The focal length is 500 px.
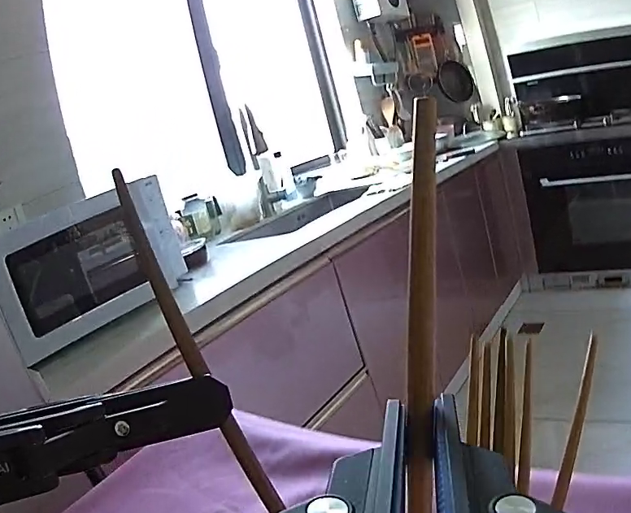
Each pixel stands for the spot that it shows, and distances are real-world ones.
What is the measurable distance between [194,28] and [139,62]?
303mm

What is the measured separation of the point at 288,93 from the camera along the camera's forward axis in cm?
218.6

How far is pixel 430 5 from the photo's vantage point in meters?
2.592

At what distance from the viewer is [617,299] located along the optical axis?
6.415 ft

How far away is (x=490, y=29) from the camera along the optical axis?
2.475 m

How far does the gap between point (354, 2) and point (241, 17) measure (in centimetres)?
66.6

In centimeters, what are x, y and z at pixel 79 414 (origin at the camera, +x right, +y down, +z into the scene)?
(-7.8, 4.8, 14.1)

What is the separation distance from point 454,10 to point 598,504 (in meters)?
2.808

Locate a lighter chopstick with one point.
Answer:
(419,299)

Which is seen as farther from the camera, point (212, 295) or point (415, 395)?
point (212, 295)

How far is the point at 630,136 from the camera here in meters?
1.778

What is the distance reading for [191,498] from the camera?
0.470 metres

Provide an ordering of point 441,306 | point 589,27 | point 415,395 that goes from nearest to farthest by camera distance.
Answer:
1. point 415,395
2. point 441,306
3. point 589,27

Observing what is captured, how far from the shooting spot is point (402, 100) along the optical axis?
8.002 ft

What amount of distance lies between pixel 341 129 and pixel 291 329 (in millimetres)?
1558

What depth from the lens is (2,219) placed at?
3.568 feet

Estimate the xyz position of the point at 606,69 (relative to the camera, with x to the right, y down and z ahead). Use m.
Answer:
(1.404, -0.979, 2.065)

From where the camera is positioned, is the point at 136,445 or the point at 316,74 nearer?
the point at 136,445
